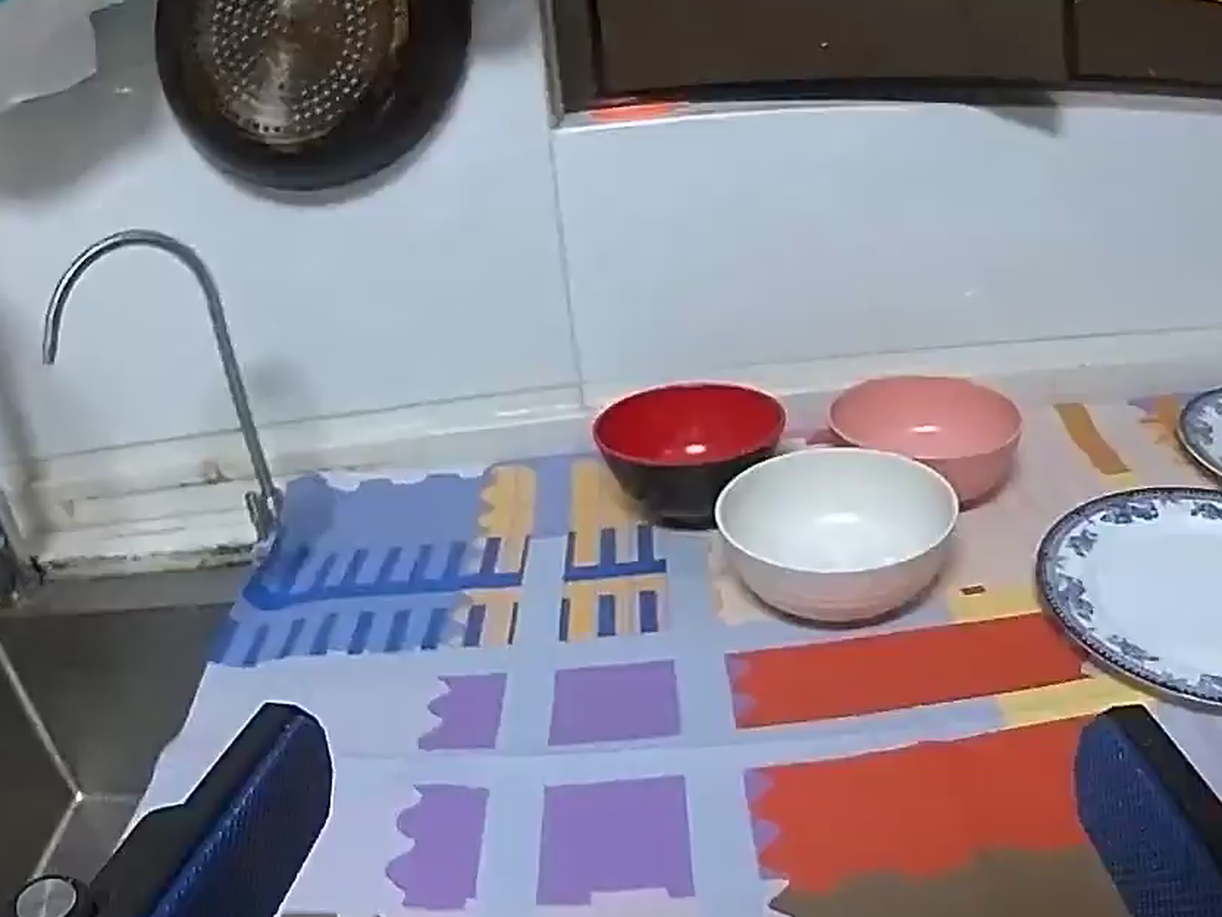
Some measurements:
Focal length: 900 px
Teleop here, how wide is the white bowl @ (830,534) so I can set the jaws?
4.9 in
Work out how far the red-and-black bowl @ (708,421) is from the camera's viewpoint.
24.0 in
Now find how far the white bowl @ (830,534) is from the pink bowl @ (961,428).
5.9 in
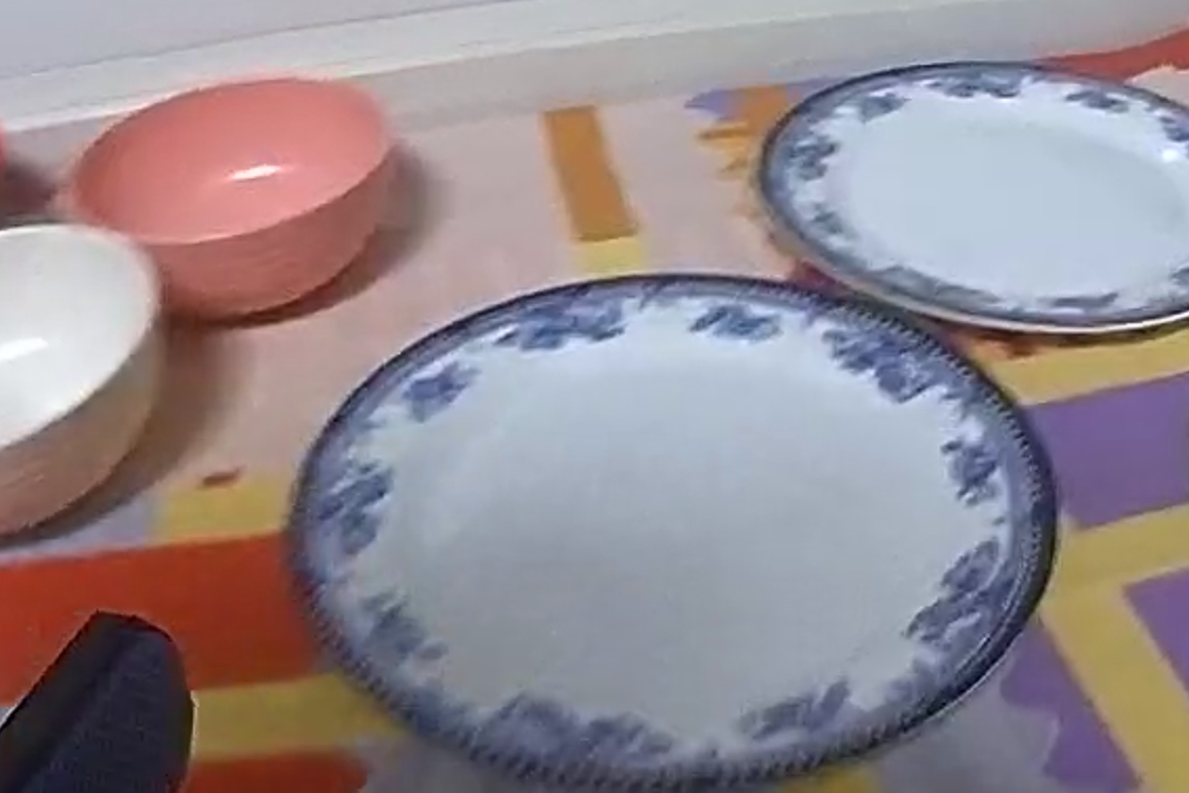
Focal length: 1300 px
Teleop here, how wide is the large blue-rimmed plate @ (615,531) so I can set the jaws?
8.4 in
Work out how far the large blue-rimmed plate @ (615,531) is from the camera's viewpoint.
14.4 in
